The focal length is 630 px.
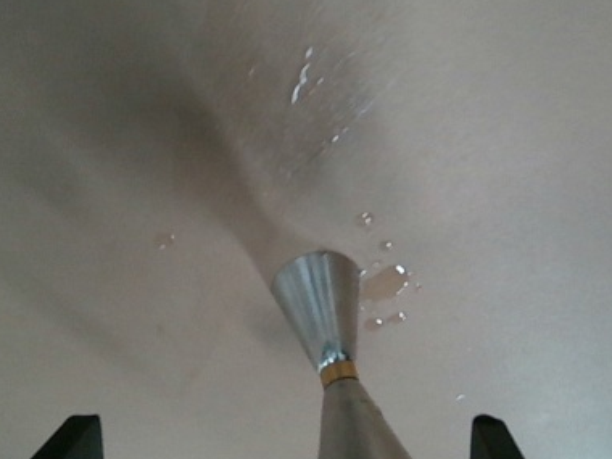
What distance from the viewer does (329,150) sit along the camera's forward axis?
0.237 m

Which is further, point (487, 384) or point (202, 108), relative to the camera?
point (487, 384)

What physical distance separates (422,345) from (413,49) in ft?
0.570

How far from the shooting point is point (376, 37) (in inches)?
8.17

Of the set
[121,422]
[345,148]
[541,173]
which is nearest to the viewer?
[345,148]

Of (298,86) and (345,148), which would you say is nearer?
(298,86)

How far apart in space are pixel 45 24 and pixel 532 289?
0.816 feet

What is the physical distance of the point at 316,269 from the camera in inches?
10.68

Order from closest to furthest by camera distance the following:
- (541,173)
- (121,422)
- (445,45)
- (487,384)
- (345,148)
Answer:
(445,45) < (345,148) < (541,173) < (121,422) < (487,384)

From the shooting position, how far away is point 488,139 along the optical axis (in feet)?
0.804

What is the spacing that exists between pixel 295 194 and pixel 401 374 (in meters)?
0.148

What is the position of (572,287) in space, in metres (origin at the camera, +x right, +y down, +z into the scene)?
(0.138, 0.030, 0.319)

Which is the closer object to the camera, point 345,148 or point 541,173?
point 345,148

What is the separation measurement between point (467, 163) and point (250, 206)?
0.293 feet

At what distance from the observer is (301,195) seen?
25.0cm

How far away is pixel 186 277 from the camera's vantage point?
0.271 m

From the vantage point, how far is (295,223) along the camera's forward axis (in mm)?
259

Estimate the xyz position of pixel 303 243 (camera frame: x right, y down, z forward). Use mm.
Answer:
(-1, 6, 268)

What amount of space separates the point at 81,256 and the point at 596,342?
0.285 meters

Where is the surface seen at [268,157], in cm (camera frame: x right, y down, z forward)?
(-1.4, -2.7, 23.4)

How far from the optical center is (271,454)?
0.382m

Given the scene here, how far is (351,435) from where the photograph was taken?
211mm

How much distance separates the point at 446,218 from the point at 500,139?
4.3 centimetres
